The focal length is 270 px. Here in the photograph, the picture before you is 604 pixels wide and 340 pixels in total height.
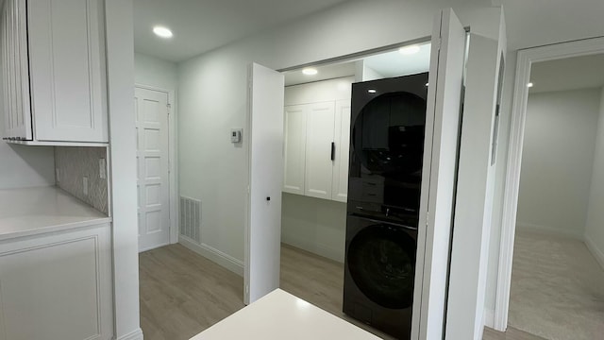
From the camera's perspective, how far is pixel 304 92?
11.7ft

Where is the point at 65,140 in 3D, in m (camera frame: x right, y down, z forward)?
(-1.43, -0.18, 1.62)

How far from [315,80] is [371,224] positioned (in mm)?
2089

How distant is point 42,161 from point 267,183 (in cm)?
244

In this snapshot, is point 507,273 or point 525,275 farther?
point 525,275

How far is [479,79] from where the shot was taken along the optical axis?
155cm

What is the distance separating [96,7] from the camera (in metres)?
1.68

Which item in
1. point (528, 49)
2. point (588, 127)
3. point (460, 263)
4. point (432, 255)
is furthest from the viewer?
point (588, 127)

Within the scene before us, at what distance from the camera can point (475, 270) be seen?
1.61 metres

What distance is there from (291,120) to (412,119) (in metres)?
2.15

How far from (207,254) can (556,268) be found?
4.38 metres

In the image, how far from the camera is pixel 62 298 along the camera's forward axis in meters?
1.65

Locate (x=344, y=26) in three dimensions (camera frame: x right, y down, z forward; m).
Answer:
(0.34, -1.12, 2.10)

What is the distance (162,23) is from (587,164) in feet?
20.0

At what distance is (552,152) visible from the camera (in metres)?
4.51

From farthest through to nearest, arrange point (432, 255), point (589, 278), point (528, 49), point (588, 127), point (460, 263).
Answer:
point (588, 127)
point (589, 278)
point (528, 49)
point (460, 263)
point (432, 255)

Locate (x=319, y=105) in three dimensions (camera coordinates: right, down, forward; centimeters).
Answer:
(22, -82, 339)

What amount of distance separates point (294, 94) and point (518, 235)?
4401 millimetres

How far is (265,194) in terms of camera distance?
2.44 m

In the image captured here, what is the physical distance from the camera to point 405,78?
184cm

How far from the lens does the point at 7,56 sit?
1.93 metres

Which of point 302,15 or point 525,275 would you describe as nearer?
point 302,15
